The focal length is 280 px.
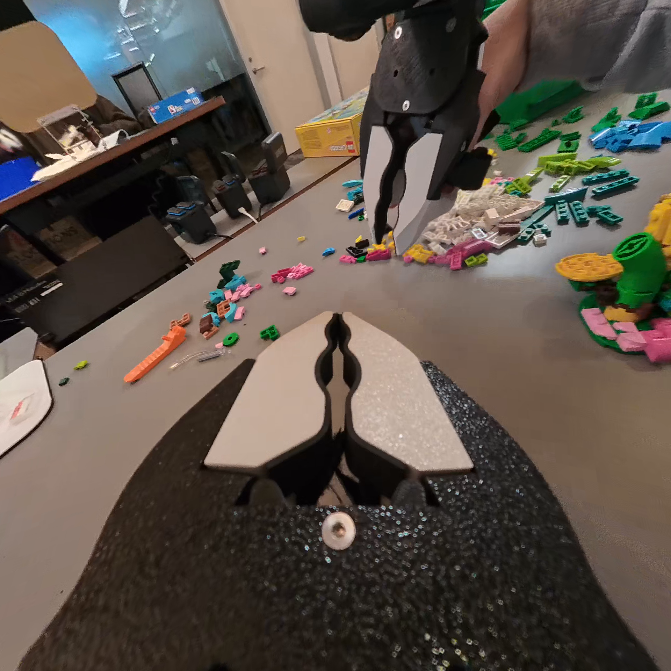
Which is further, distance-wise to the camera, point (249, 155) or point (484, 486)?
point (249, 155)

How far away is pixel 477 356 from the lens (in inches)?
7.18

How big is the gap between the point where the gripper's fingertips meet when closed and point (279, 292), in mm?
181

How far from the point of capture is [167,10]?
8.742 feet

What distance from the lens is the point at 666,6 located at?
155mm

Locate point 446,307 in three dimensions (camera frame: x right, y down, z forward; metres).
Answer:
(0.086, -0.022, 0.219)

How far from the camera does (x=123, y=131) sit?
143.5cm

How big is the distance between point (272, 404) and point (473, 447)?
5.3 cm

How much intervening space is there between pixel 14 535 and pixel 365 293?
319mm

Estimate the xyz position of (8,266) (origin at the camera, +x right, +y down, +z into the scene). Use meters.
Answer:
(-1.290, -0.271, 1.110)

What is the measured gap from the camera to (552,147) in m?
0.333

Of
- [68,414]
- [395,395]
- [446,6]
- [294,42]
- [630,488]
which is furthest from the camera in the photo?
[294,42]

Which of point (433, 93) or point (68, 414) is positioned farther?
point (68, 414)

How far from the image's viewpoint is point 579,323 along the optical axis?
17.5 centimetres

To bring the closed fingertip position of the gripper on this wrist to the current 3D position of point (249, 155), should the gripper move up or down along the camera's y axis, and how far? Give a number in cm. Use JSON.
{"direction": "up", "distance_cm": 230.6}

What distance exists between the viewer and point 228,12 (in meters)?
2.904

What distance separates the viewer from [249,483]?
0.061 m

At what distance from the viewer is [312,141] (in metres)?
0.609

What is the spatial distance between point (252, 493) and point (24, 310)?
0.596 m

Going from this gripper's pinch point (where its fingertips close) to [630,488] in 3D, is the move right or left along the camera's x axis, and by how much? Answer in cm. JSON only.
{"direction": "right", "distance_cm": 12.4}

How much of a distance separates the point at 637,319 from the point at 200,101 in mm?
2010

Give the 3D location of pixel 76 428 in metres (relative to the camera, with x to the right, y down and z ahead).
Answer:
(-0.239, 0.086, 0.260)

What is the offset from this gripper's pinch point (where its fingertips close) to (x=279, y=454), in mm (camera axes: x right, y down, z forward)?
(-14, 37, -78)

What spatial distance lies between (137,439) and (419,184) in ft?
0.977

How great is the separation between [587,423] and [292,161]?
4082 mm

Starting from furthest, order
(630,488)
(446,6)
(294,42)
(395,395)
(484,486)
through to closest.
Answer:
1. (294,42)
2. (446,6)
3. (630,488)
4. (395,395)
5. (484,486)

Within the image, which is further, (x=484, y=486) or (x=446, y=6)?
(x=446, y=6)
